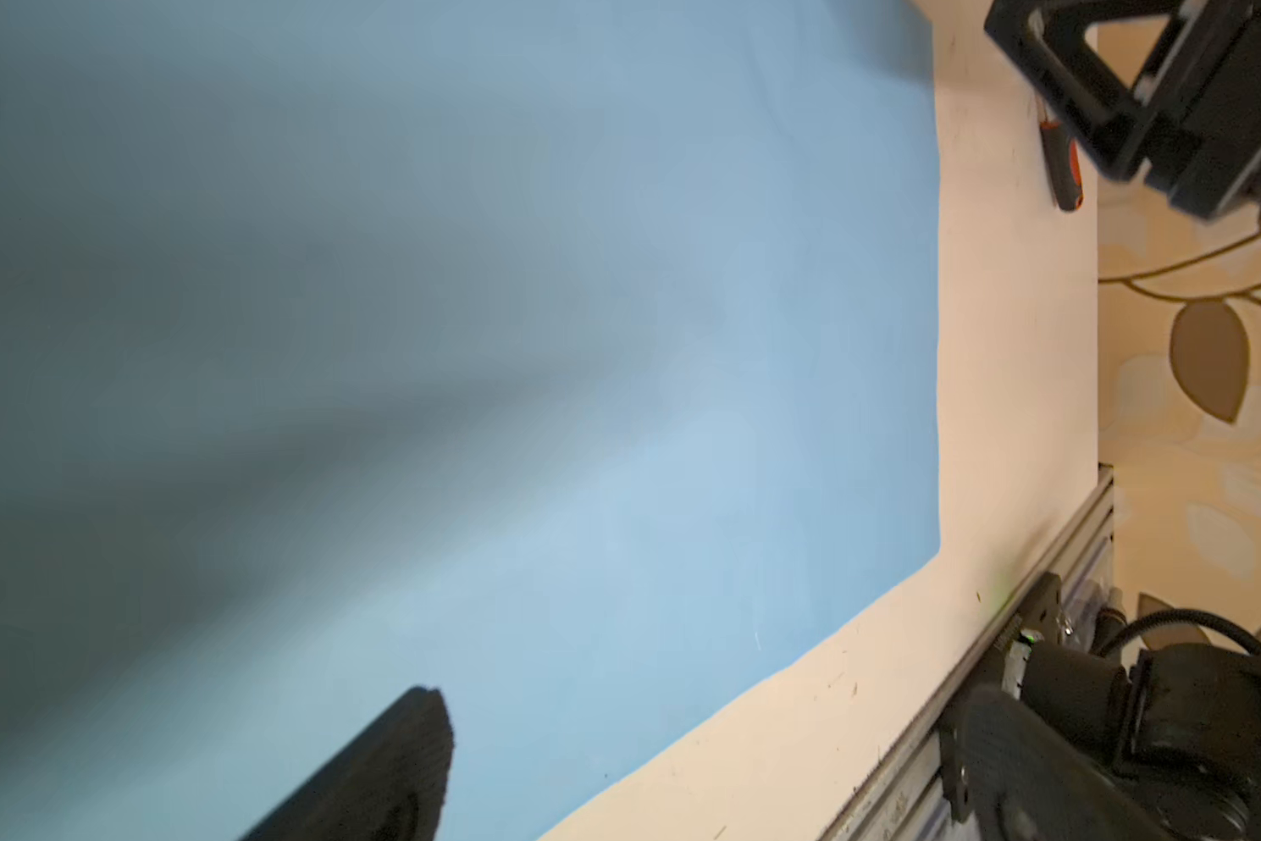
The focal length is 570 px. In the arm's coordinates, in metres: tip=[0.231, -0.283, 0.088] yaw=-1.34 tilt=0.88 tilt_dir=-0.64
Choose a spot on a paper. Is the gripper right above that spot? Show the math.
Paper: pixel (603, 333)
Spot straight below the gripper: (506, 616)
Offset right in the image ≈ 0.024 m
Offset up in the image ≈ 0.072 m
Image right, in the arm's axes = (cos(yaw), sin(yaw)) = (cos(-1.34), sin(-1.34)) = (0.229, -0.973)
Image up, in the arm's axes = (-sin(yaw), cos(yaw)) = (0.973, 0.229)
Move = offset right × image right + offset up × image up = 0.024 × (0.229, -0.973) + 0.072 × (0.973, 0.229) = (0.076, -0.007) m
Goal = tip + move = (0.231, -0.283) + (0.076, -0.007) = (0.307, -0.290) m
Length of the move = √(0.076² + (-0.007)²) = 0.076 m
Lined up (within 0.02 m)? 0.076 ≥ 0.02, so no
